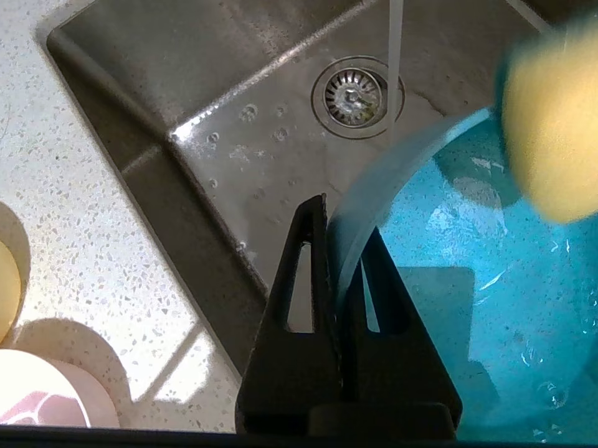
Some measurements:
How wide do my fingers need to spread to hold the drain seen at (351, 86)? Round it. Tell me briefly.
For the drain seen at (351, 86), the width is 9 cm.
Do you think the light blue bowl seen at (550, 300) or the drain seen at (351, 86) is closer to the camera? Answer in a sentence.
Between the light blue bowl seen at (550, 300) and the drain seen at (351, 86), the one closer to the camera is the light blue bowl.
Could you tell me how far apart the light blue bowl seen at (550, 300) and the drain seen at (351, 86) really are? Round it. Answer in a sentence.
A string stretched from the light blue bowl seen at (550, 300) to the drain seen at (351, 86) would measure 40 cm.
